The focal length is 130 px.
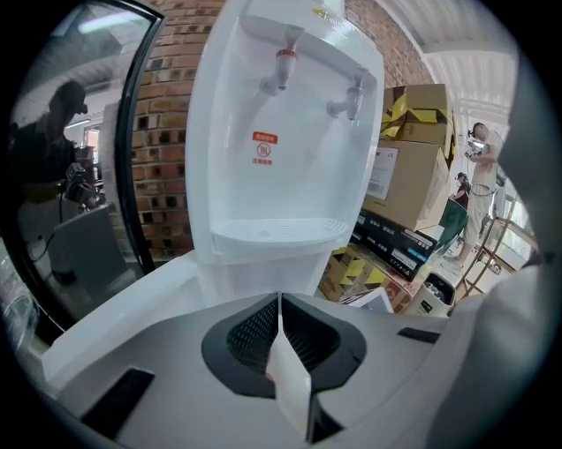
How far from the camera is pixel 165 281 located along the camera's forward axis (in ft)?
0.453

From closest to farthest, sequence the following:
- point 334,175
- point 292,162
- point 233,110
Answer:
point 233,110
point 292,162
point 334,175

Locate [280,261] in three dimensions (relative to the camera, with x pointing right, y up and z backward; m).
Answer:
(-0.001, -0.084, -0.296)

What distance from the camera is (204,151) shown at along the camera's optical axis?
119 mm

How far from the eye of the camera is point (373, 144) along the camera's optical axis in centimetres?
18.9

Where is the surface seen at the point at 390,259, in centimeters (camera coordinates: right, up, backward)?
(38.3, -12.6, -38.4)

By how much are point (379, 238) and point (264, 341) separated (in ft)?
1.641

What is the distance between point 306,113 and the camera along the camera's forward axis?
16.1 centimetres

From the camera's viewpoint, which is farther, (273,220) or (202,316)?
(273,220)

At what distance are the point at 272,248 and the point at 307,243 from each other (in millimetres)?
47

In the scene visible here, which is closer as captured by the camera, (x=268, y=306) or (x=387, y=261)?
(x=268, y=306)

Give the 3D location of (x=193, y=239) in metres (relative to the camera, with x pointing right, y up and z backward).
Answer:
(-0.114, -0.020, -0.157)

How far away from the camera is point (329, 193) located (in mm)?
236

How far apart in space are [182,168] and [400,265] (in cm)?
81.2

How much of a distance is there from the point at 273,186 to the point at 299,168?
5.0cm

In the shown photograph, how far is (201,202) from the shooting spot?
0.460ft

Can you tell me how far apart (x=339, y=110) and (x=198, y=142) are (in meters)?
0.210

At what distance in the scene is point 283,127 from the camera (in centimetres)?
16.1

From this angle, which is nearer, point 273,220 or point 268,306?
point 268,306

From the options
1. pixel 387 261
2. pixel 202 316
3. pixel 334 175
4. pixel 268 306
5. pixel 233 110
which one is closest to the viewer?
pixel 202 316

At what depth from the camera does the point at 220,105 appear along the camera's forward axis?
4.44 inches

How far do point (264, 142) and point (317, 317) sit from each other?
0.636 feet

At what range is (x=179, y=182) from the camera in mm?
398
